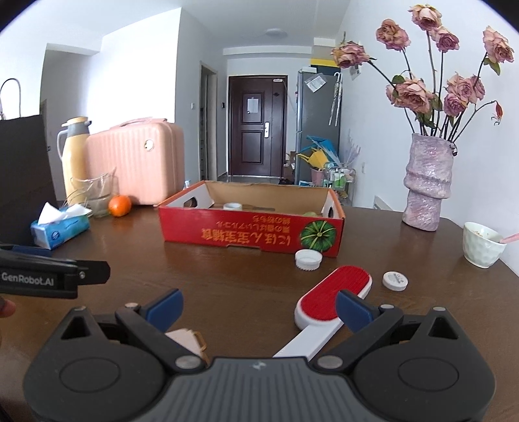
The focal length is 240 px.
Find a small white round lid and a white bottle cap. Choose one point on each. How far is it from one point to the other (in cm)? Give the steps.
Small white round lid: pixel (395, 280), depth ≈ 31.3 cm
White bottle cap: pixel (307, 258), depth ≈ 36.0 cm
Offset in the image plane ≈ 13.1 cm
Depth offset = 36.0 − 31.3 = 4.7 cm
Distance = √(offset in the image plane² + depth offset²) = √(13.1² + 4.7²) = 13.9 cm
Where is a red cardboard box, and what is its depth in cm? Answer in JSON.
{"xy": [252, 228], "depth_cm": 39.2}
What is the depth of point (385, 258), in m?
0.393
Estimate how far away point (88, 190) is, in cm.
55.3
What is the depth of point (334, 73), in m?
2.467
